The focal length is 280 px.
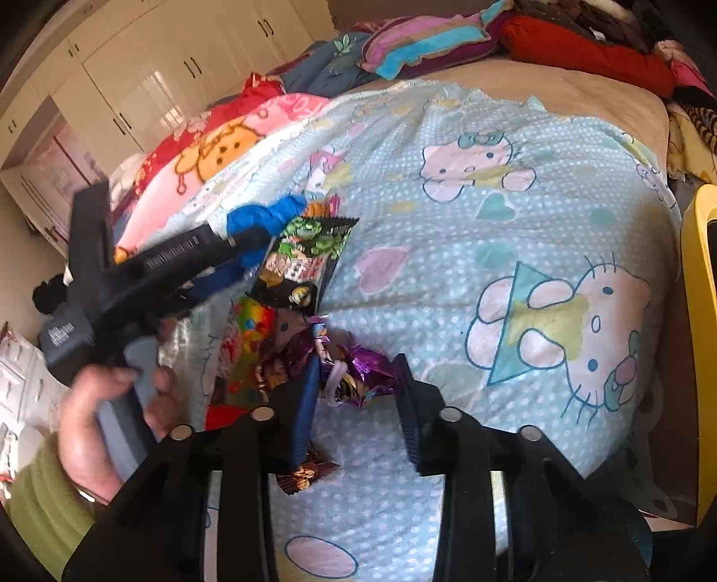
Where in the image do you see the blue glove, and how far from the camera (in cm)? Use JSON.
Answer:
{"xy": [269, 215], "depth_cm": 19.9}

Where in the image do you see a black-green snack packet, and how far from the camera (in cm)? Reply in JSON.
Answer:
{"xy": [310, 259], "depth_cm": 17.5}

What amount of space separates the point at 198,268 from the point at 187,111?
2.728 metres

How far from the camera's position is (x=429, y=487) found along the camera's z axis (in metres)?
0.092

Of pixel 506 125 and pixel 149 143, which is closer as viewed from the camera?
pixel 506 125

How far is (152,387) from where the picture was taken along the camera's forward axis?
0.129m

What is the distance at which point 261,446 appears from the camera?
0.064m

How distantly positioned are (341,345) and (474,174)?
18.0 cm

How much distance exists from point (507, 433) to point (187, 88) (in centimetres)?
291.5

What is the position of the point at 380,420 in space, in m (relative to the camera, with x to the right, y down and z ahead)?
(0.011, 0.058, 0.118)

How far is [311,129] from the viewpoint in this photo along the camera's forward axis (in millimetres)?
379

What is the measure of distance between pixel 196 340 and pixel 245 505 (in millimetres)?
208

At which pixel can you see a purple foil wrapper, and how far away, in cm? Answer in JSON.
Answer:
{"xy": [358, 372], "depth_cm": 11.5}

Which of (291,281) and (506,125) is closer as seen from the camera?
(291,281)

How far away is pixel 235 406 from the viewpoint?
120 millimetres

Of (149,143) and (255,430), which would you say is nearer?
(255,430)

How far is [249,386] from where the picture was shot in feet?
0.421

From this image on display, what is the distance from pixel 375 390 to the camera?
114 millimetres

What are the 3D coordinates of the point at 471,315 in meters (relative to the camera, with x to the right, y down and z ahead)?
(0.057, 0.011, 0.128)

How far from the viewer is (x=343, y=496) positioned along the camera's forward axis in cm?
10.1
